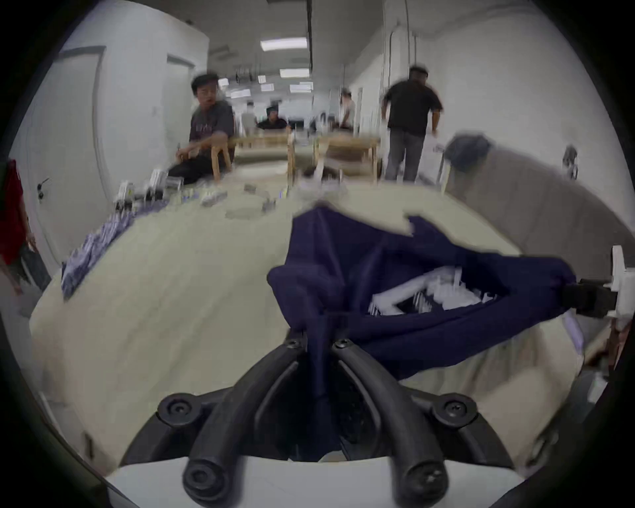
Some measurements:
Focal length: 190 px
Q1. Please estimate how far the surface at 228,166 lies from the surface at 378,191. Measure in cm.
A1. About 115.3 centimetres apart.

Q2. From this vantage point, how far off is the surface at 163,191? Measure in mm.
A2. That's 711 millimetres.

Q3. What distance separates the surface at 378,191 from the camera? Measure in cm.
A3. The surface at 378,191 sits about 79.3 centimetres away.

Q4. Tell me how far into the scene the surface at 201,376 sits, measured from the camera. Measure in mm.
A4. The depth is 179 millimetres.

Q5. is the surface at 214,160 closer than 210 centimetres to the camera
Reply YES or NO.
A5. YES

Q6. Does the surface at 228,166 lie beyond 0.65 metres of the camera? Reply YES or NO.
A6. YES

